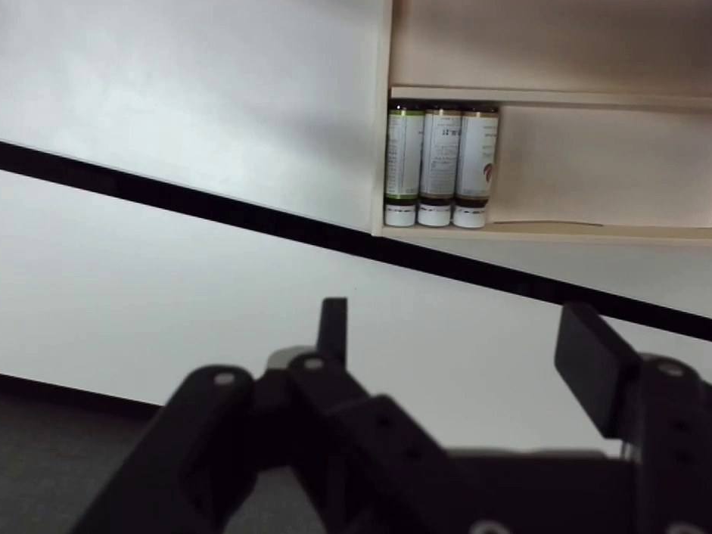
Prompt: What depth would a depth sensor at the camera report for pixel column 440, row 144 in centimetres? Return JSON.
Response: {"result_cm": 35.0}

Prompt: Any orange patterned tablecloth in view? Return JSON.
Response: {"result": false}

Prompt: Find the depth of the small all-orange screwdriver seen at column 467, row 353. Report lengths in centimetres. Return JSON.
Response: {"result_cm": null}

